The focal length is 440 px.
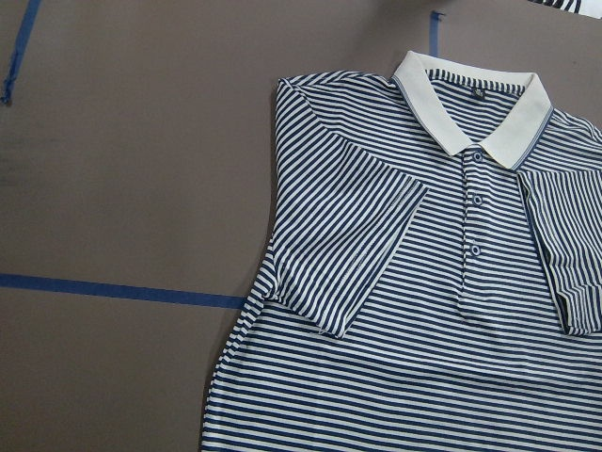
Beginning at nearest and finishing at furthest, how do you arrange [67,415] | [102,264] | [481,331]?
[67,415] → [102,264] → [481,331]

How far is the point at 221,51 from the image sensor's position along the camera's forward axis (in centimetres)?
42.6

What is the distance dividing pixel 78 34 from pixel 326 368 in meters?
0.37

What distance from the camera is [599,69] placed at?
531 mm

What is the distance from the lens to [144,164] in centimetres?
37.7

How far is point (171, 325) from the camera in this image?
0.34 meters

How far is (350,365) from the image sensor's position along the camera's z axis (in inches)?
13.97

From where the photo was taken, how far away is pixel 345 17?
471 mm

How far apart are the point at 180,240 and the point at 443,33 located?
373 mm

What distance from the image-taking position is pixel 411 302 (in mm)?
380

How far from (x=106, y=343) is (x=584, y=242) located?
1.492ft

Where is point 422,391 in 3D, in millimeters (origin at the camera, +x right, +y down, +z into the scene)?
(100, 134, 362)

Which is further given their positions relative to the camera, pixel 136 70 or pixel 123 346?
pixel 136 70

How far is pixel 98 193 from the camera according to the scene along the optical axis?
361 millimetres

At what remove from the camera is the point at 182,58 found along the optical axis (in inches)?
16.32

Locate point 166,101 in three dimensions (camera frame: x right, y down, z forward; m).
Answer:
(-0.123, -0.116, 0.398)

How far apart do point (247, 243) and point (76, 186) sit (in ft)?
0.48

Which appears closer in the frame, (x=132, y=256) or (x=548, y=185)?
(x=132, y=256)

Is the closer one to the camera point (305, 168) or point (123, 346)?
point (123, 346)

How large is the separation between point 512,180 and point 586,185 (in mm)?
90

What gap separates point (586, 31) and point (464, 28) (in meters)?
0.17

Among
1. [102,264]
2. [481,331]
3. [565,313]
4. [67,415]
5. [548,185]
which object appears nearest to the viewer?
[67,415]

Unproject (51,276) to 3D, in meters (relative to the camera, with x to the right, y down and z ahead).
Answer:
(-0.192, 0.037, 0.336)
